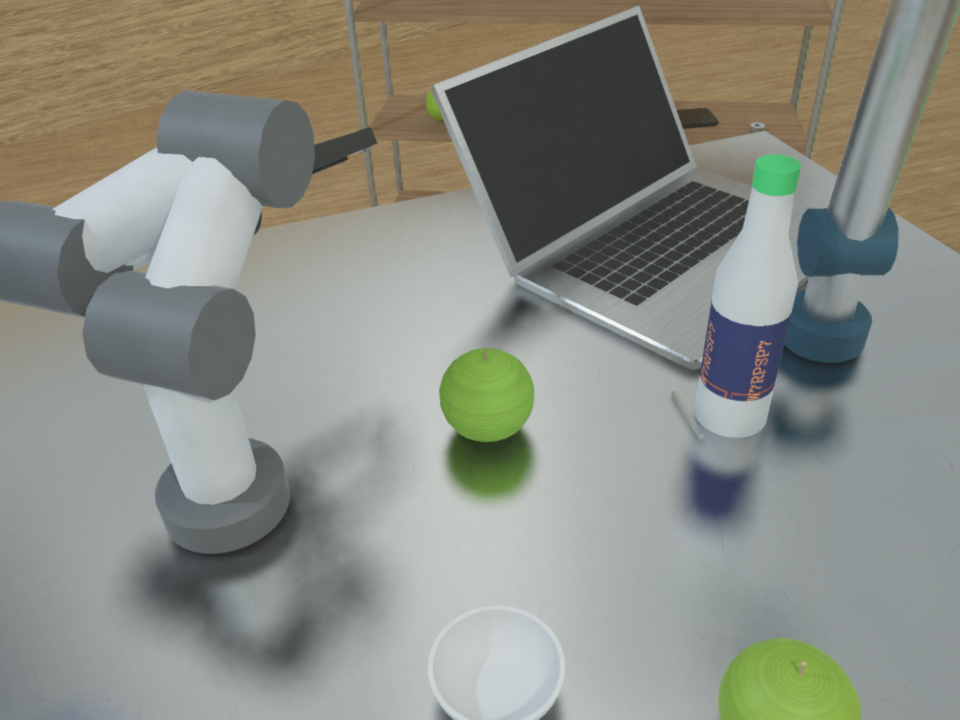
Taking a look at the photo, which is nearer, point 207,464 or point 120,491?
point 207,464

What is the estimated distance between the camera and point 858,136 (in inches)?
25.82

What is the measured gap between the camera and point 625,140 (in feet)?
3.28

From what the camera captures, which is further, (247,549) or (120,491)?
(120,491)

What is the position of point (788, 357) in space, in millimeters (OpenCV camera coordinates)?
(286, -2, 785)

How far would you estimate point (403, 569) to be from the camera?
61.0cm

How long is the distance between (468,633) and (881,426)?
15.67 inches

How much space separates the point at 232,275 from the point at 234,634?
0.24 metres

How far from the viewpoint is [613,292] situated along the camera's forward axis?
85.7 cm

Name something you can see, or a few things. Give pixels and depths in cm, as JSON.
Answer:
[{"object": "laptop", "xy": [599, 184], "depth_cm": 97.2}]

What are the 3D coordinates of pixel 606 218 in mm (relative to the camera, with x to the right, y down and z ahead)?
(146, -163, 976)

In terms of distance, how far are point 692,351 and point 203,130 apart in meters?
0.46

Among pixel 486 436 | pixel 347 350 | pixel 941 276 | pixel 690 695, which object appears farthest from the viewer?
pixel 941 276

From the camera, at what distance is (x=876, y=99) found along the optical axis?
2.063ft

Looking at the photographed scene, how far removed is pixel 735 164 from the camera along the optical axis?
43.45 inches

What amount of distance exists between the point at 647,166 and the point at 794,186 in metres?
0.45

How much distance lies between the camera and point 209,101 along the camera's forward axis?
569 mm

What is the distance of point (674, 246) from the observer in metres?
0.92
